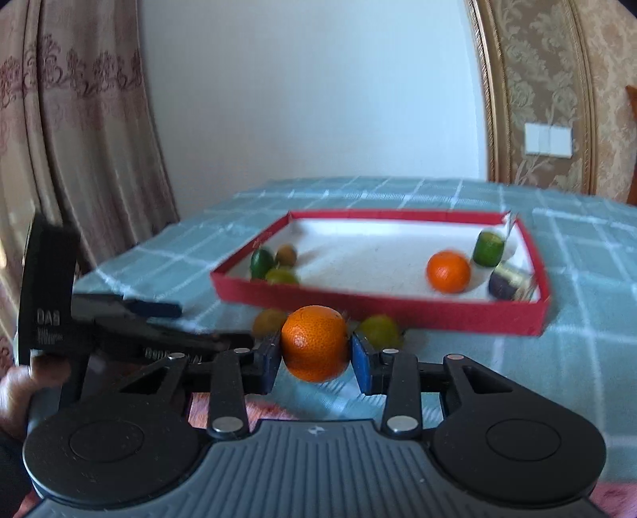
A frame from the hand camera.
So how far away from us is the spot at (196,124) in this picture? Measure in cm. No need to be exact. Answer in JSON.
Answer:
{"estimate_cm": 101}
How much deeper does the spot at (520,320) sit in the image than the spot at (542,383)? Measure in cm. No need to be exact. Answer in JSON.
Answer:
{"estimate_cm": 4}
Find out if the spot at (308,391) is farther than 30 centimeters from the camera
Answer in JSON.
Answer:
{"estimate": false}
Which one is more in the foreground, the spot at (99,134) or the spot at (134,360)? Answer in JSON.
Answer:
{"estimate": "spot at (134,360)"}
Distance of the spot at (81,176) from camera < 50 centimeters? Answer in JSON.
Answer:
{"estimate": false}
Please estimate how far the spot at (308,391) lies from the spot at (520,320). Measure in cm. No need to be exact. Answer in JSON.
Answer:
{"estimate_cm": 16}
Can you estimate how far the spot at (196,124) is from the spot at (99,134)? Measure in cm. No need to be exact. Answer in JSON.
Answer:
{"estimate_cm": 40}
